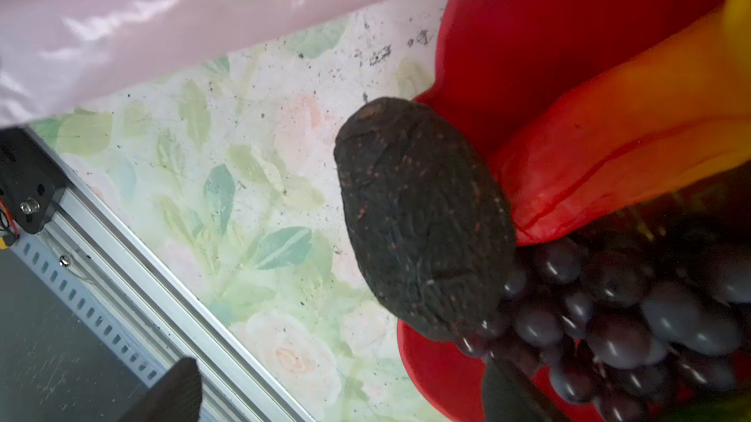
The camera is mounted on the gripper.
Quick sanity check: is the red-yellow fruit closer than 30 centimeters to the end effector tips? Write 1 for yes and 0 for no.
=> 1
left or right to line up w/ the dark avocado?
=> right
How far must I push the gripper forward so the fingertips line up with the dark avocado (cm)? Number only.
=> 2.2
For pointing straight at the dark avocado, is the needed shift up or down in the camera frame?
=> up
